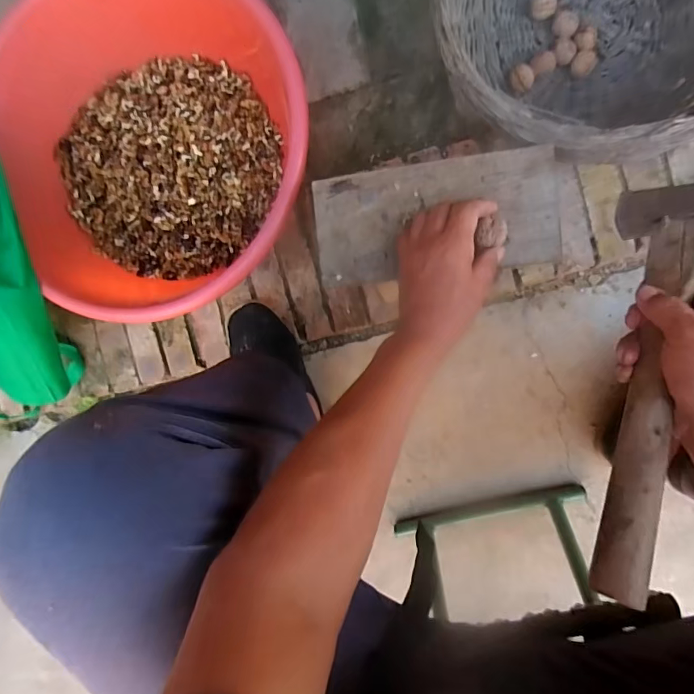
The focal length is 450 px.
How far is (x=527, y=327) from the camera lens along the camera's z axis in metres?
0.691

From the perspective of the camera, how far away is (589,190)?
0.624m

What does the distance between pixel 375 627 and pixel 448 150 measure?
59.8 cm

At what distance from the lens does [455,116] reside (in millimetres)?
651

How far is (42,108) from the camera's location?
678mm

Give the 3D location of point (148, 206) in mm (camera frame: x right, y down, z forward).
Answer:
(-305, -218, 711)

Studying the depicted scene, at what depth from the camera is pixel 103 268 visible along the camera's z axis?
0.704 metres

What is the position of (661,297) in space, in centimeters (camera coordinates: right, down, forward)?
(25.4, -4.0, 35.3)

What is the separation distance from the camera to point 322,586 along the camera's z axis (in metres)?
0.274

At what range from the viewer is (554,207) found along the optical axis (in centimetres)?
45.1

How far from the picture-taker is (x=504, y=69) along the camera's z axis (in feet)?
1.969

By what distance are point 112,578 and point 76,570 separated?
0.019 m

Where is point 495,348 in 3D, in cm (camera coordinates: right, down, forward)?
(23.5, 0.2, 70.6)

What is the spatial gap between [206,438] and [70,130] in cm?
63.6

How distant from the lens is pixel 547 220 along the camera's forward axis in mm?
454

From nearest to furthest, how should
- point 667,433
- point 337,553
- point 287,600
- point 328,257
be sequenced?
point 287,600
point 337,553
point 667,433
point 328,257

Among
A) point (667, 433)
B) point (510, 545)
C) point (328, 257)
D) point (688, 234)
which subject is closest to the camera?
point (667, 433)

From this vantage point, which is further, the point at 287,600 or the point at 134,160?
the point at 134,160

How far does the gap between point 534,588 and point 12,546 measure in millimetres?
745

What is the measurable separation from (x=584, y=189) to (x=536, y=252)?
0.250 metres

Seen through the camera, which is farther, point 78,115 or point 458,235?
point 78,115

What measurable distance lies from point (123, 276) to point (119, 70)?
1.040 feet

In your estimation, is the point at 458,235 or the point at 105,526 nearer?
the point at 105,526
